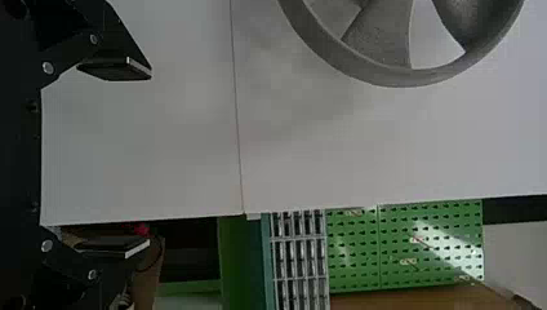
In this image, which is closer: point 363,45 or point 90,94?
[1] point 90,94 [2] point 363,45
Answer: 2
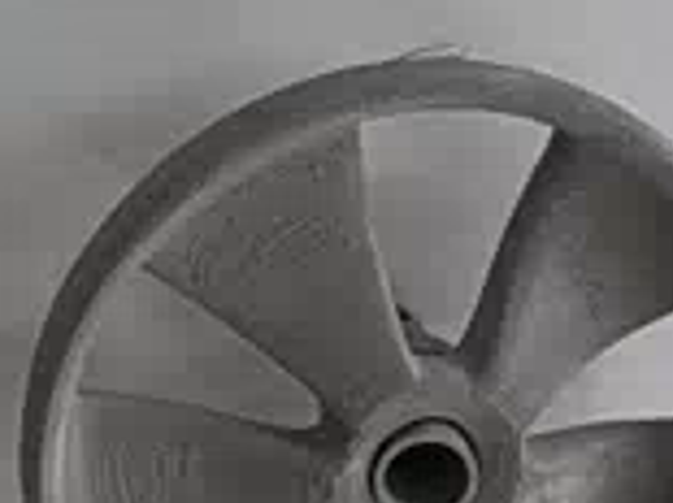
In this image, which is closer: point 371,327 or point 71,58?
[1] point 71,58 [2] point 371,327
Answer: 2
